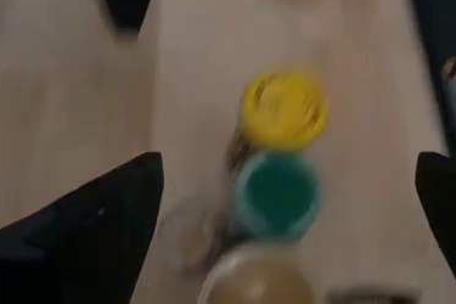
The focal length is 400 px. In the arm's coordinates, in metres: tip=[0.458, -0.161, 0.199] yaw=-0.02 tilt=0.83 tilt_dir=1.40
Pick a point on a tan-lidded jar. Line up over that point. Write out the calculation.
Tan-lidded jar: at (257, 293)
Going straight down, the gripper lands at: (251, 221)
Offset right in the image ≈ 0.002 m
Offset up in the image ≈ -0.030 m
Image right, in the arm's axes = (cos(yaw), sin(yaw)) = (cos(-0.02), sin(-0.02)) = (1.000, -0.020)
Image up, in the arm's axes = (-sin(yaw), cos(yaw)) = (0.020, 1.000)
Move = offset right · image right + offset up · image up = 0.002 · (1.000, -0.020) + (-0.030) · (0.020, 1.000) = (0.001, -0.030) m
Goal = tip + move = (0.458, -0.161) + (0.001, -0.030) = (0.459, -0.191) m
Length of the move = √(0.001² + (-0.030)²) = 0.030 m
Lined up before moving (within 0.02 m)? 0.030 ≥ 0.02, so no
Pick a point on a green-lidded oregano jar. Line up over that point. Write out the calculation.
Green-lidded oregano jar: at (277, 193)
Going straight down, the gripper lands at: (251, 221)
Offset right in the image ≈ 0.012 m
Offset up in the image ≈ 0.012 m
Image right, in the arm's axes = (cos(yaw), sin(yaw)) = (cos(-0.02), sin(-0.02)) = (1.000, -0.020)
Image up, in the arm's axes = (-sin(yaw), cos(yaw)) = (0.020, 1.000)
Move = offset right · image right + offset up · image up = 0.012 · (1.000, -0.020) + 0.012 · (0.020, 1.000) = (0.012, 0.012) m
Goal = tip + move = (0.458, -0.161) + (0.012, 0.012) = (0.470, -0.149) m
Length of the move = √(0.012² + 0.012²) = 0.017 m
Lined up before moving (within 0.02 m)? 0.017 < 0.02, so yes
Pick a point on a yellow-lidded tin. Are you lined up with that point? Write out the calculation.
Yellow-lidded tin: at (285, 107)
Going straight down, the gripper lands at: (251, 221)
Offset right in the image ≈ 0.016 m
Offset up in the image ≈ 0.055 m
Image right, in the arm's axes = (cos(yaw), sin(yaw)) = (cos(-0.02), sin(-0.02)) = (1.000, -0.020)
Image up, in the arm's axes = (-sin(yaw), cos(yaw)) = (0.020, 1.000)
Move = offset right · image right + offset up · image up = 0.016 · (1.000, -0.020) + 0.055 · (0.020, 1.000) = (0.017, 0.055) m
Goal = tip + move = (0.458, -0.161) + (0.017, 0.055) = (0.475, -0.106) m
Length of the move = √(0.017² + 0.055²) = 0.058 m
Lined up (within 0.02 m)? 0.058 ≥ 0.02, so no
